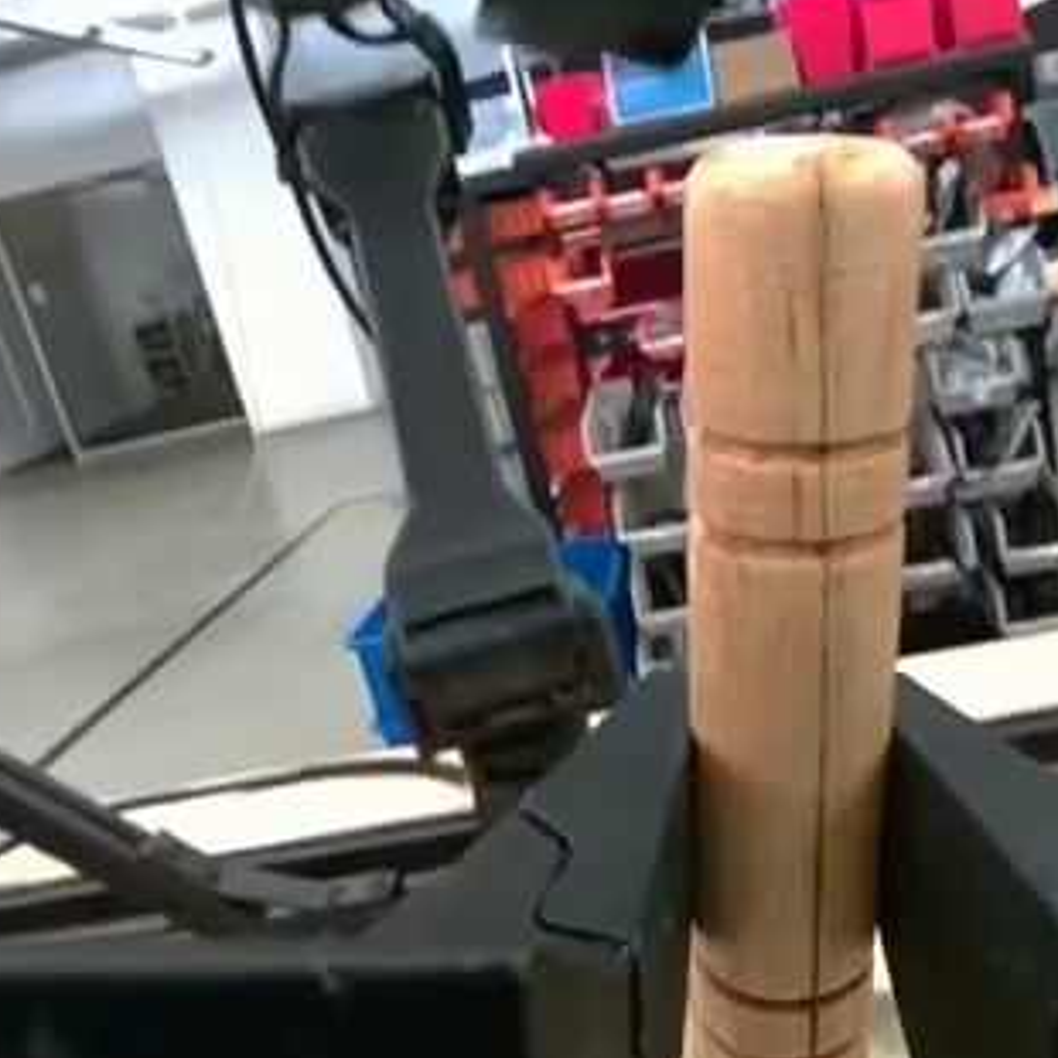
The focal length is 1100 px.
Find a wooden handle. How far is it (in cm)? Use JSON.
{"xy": [803, 203], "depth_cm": 7.2}
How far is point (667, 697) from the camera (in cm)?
9.8
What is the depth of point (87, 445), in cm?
568.3
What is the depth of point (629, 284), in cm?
213.5
